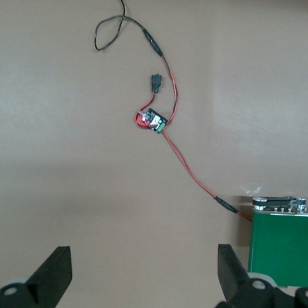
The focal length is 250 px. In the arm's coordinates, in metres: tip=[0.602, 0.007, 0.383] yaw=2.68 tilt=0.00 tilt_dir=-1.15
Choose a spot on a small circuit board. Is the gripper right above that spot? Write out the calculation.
Small circuit board: pixel (156, 120)
Spot straight below the gripper: (157, 169)
Offset right in the picture ≈ -0.001 m
Offset up in the picture ≈ 0.107 m
Picture right, in the arm's axes = (cos(yaw), sin(yaw)) = (cos(2.68), sin(2.68)) = (-0.895, 0.445)
Picture up, in the arm's axes = (-sin(yaw), cos(yaw)) = (-0.445, -0.895)
Move = offset right × picture right + offset up × picture up = -0.001 × (-0.895, 0.445) + 0.107 × (-0.445, -0.895) = (-0.047, -0.096) m
Target = tip + move = (0.602, 0.007) + (-0.047, -0.096) = (0.555, -0.089) m
Distance to move = √((-0.047)² + (-0.096)²) = 0.107 m
Lined up (within 0.02 m)? 0.107 ≥ 0.02, so no
